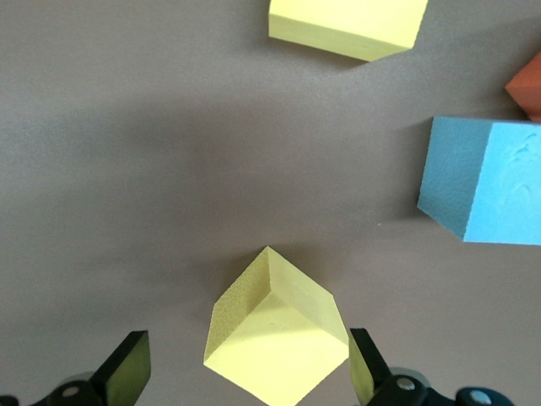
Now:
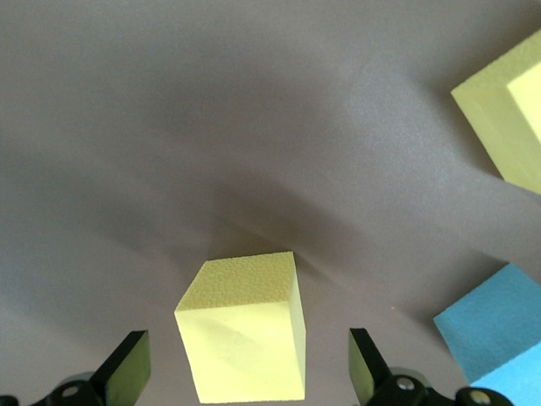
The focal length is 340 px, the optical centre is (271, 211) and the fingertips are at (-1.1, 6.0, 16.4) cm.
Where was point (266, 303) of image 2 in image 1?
[258, 305]
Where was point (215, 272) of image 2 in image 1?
[222, 307]
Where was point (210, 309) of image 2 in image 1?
[224, 341]
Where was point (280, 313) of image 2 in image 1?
[274, 303]
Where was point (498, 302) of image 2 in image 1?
[444, 155]
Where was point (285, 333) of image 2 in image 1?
[294, 315]
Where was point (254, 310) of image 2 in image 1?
[254, 316]
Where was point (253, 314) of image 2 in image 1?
[258, 320]
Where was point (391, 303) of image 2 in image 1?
[376, 221]
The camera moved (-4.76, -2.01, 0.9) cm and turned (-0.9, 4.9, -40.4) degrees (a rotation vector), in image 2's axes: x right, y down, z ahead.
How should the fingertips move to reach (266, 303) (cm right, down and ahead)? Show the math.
Same point in image 1: (258, 305)
Lens distortion: small
With the camera's turn undone = (258, 305) rotated by (0.9, -4.9, 40.4) degrees = (174, 260)
Disparity in x = 174 - 266 = -92 px
Pixels from centre = 174 - 271 = -97 px
Depth = (focal length * move right - pixels from centre * move ahead) / disparity = (340 * (-4.76) - (-97) * 0.9) / (-92) = (-1618.4 - (-87.3)) / (-92) = -1531.1 / (-92) = 16.6 cm
Right of the camera = (x - centre x) * depth / focal length = (266 - 271) * 16.6 / 340 = -0.2 cm
Down from the camera = (y - centre y) * depth / focal length = (303 - 211) * 16.6 / 340 = 4.5 cm
Offset = (right, down, depth) - fingertips = (-0.2, 4.5, 16.6) - (-1.1, 6.0, 16.4) = (0.9, -1.5, 0.2) cm
Between the fingers? maybe
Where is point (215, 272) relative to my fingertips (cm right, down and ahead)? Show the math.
Same point in image 1: (222, 307)
Lens distortion: small
With the camera's turn undone = (222, 307) rotated by (0.9, -4.9, 40.4) degrees = (144, 238)
Disparity in x = 144 - 215 = -71 px
Pixels from centre = 144 - 271 = -127 px
Depth = (focal length * move right - pixels from centre * move ahead) / disparity = (340 * (-4.76) - (-127) * 0.9) / (-71) = (-1618.4 - (-114.3)) / (-71) = -1504.1 / (-71) = 21.2 cm
Right of the camera = (x - centre x) * depth / focal length = (215 - 271) * 21.2 / 340 = -3.5 cm
Down from the camera = (y - centre y) * depth / focal length = (272 - 211) * 21.2 / 340 = 3.8 cm
Offset = (right, down, depth) - fingertips = (-3.5, 3.8, 21.2) - (-1.1, 6.0, 16.4) = (-2.4, -2.2, 4.8) cm
Between the fingers? no
